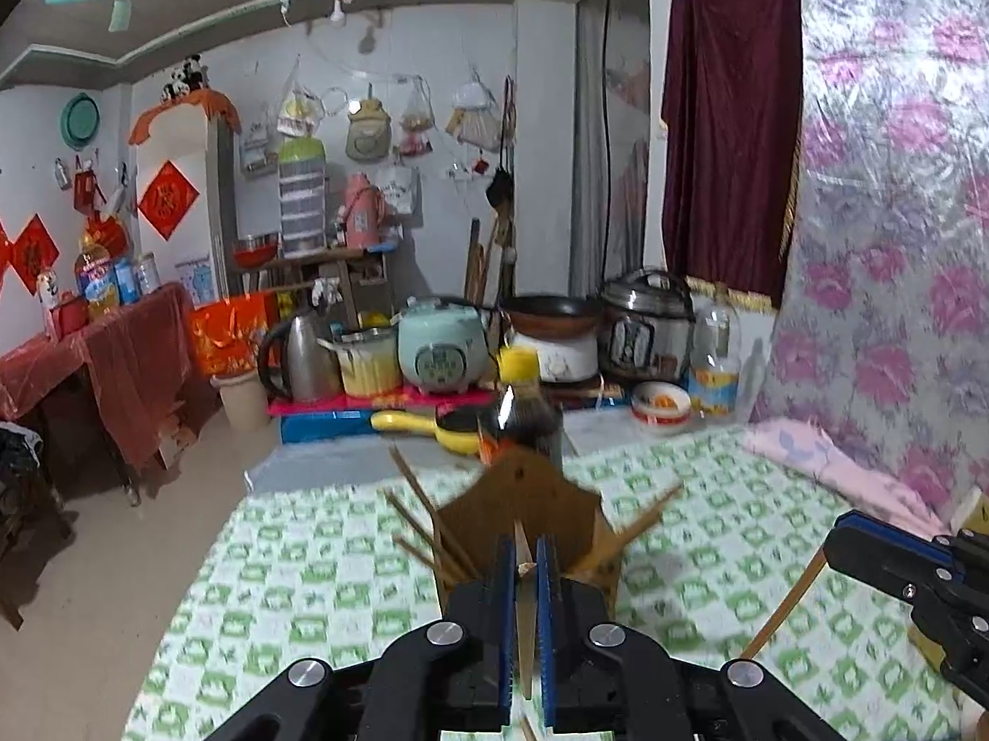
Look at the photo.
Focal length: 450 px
1. Determine the physical width of the rice cooker at x=445, y=357.
A. 460 mm B. 209 mm
B.
2. Distance of the pink cloth at x=795, y=444 relative to the kettle at x=308, y=373?
A. 1072 mm B. 584 mm
A.
